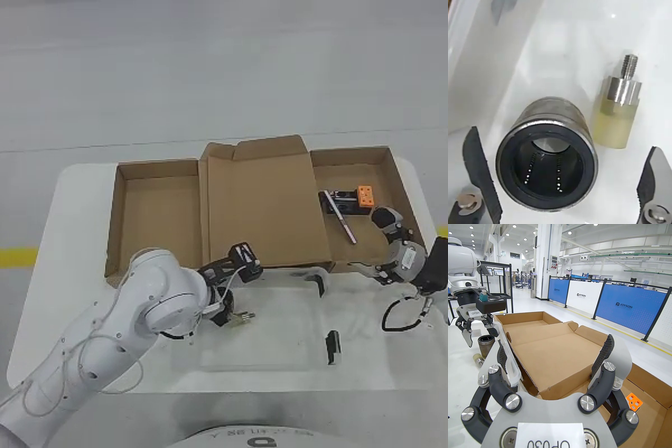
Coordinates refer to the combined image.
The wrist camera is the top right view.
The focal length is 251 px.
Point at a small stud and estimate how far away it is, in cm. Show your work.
Pixel: (617, 110)
Edges: (604, 146), (631, 54)
Apparent span = sqrt((631 - 604)^2 + (146 - 54)^2) = 96 px
Physical span ≈ 6.2 cm
Distance = focal length * physical span / apparent span = 251 * 6.2 / 96 = 16.2 cm
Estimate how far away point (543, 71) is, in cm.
17.2
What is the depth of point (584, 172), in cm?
12.1
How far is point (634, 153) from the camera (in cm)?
19.7
